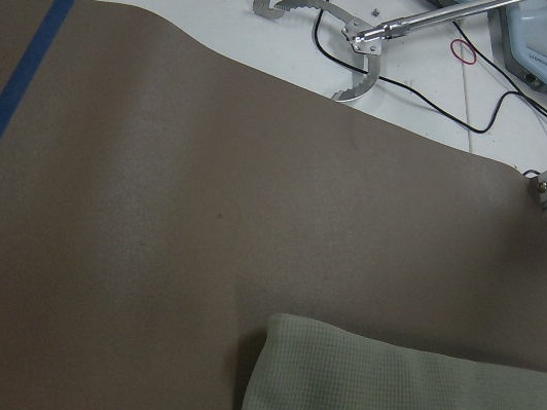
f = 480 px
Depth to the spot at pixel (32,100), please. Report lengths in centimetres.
25.4 cm
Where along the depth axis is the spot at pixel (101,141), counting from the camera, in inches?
10.2 in
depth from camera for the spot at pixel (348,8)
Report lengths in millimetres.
565 mm
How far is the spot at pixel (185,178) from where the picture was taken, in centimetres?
26.9 cm
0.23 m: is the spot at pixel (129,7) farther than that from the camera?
Yes
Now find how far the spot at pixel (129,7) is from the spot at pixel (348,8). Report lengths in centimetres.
34.0 cm
